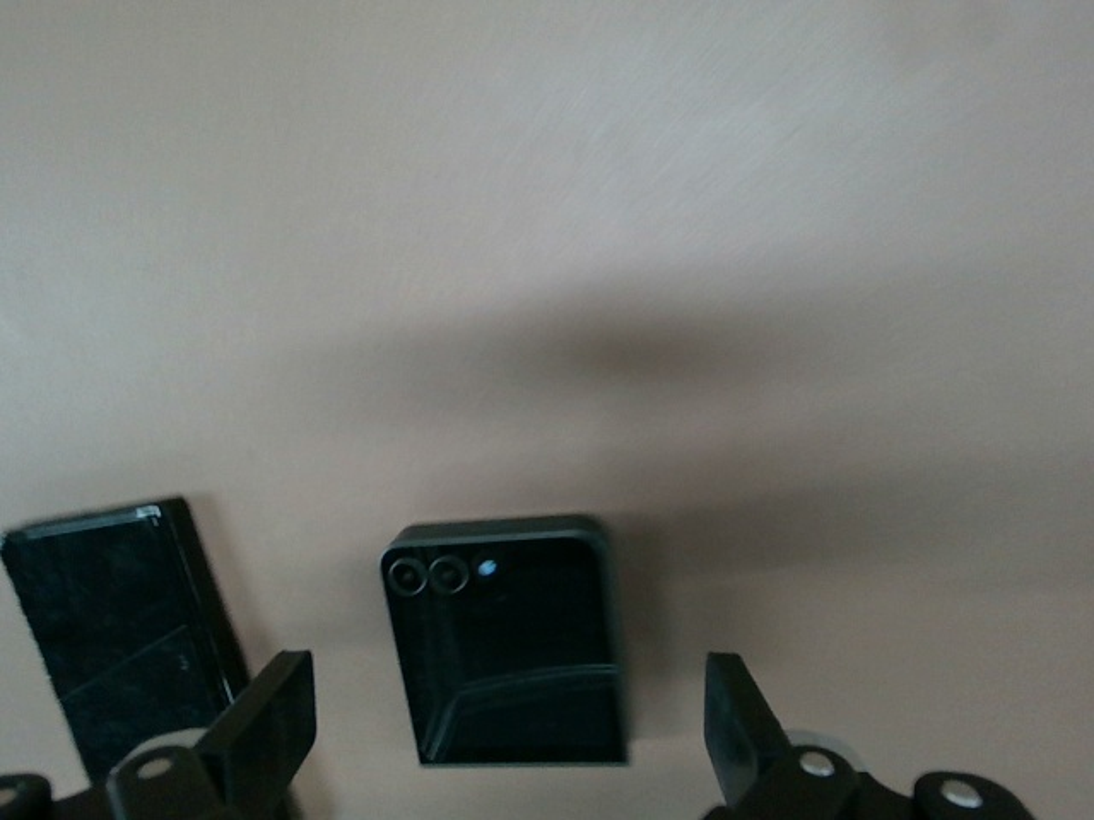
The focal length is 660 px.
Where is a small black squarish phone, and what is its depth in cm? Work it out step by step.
Pixel: (505, 641)
Endpoints: (397, 653), (617, 638)
Span in the image = √((617 − 397)² + (653 − 638)²) = 221 px
Actual span ≈ 7.3 cm
Distance from the camera = focal length × actual span / span in the image = 660 × 7.3 / 221 = 21.8 cm
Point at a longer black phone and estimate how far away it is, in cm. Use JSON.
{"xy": [117, 627], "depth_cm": 23.8}
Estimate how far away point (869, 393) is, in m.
0.189
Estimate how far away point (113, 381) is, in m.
0.223
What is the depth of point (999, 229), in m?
0.173
